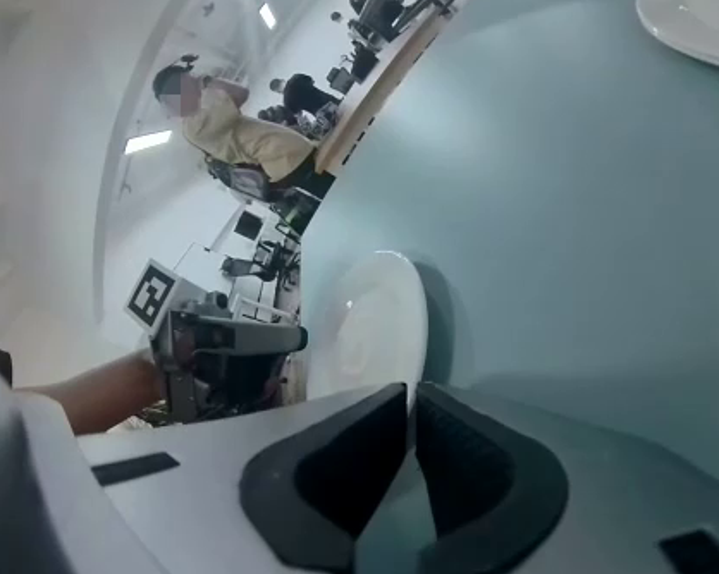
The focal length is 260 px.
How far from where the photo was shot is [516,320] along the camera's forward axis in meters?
0.104

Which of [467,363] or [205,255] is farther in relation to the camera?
[205,255]

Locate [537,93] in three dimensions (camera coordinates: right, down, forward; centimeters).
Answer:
(11.9, -13.5, 12.3)

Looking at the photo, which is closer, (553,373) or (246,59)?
(553,373)

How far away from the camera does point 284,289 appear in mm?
4916

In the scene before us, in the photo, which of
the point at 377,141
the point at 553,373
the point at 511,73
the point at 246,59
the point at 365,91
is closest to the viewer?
the point at 553,373

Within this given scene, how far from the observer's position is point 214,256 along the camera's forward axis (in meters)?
4.807

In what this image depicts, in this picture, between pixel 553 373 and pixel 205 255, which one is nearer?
pixel 553 373

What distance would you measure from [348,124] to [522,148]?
0.977m

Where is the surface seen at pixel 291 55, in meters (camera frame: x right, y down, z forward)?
(-1.784, -5.113, 4.607)

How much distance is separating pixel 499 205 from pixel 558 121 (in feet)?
0.213

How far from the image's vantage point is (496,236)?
12.9 cm

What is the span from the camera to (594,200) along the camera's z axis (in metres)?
0.081

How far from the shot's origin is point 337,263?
34.3 centimetres

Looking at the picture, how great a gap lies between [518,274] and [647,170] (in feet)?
0.249

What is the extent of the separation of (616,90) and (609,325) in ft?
0.422

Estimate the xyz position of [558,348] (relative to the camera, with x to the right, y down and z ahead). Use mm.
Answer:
(76, 26, 83)

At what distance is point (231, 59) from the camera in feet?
14.107

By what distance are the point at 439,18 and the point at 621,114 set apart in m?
1.151

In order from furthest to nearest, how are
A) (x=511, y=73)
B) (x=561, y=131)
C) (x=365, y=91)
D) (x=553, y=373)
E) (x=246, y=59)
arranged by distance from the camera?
(x=246, y=59) → (x=365, y=91) → (x=511, y=73) → (x=561, y=131) → (x=553, y=373)

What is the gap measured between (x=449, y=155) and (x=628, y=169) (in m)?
0.148

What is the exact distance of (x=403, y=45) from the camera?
76.1 centimetres

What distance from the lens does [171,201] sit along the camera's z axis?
4.680 meters
